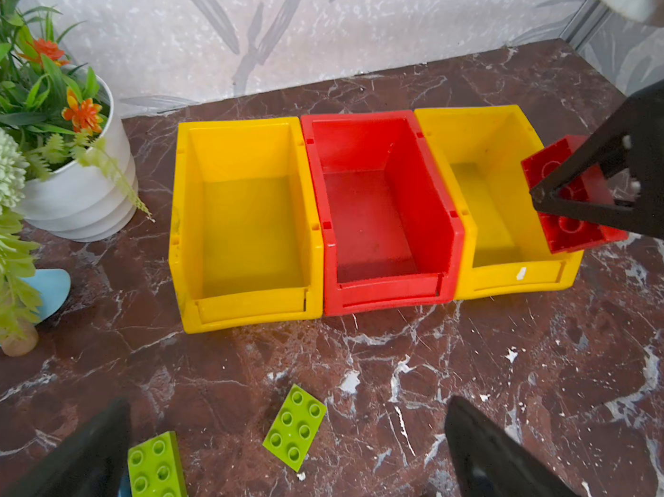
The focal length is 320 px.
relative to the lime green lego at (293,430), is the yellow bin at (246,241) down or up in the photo Up
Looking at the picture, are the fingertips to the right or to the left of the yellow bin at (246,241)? Right
